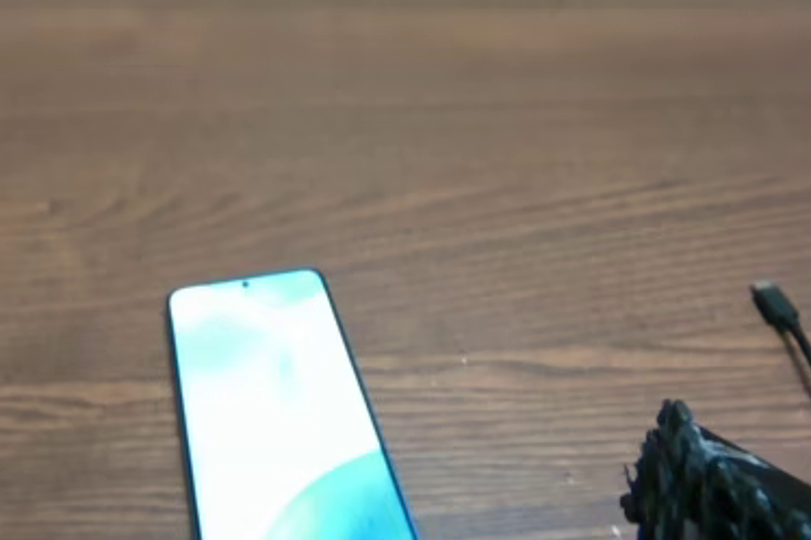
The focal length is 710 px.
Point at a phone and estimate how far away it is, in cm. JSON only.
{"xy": [302, 515], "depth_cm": 25.2}
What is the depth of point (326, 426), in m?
0.281
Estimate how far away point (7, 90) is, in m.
0.481
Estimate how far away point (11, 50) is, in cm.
52.2
